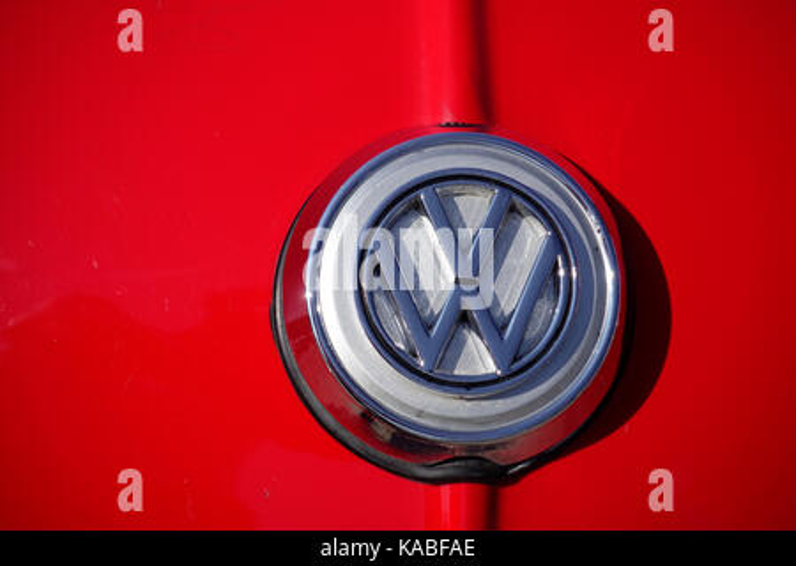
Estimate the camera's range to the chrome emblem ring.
203 mm.
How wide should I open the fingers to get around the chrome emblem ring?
89 mm.
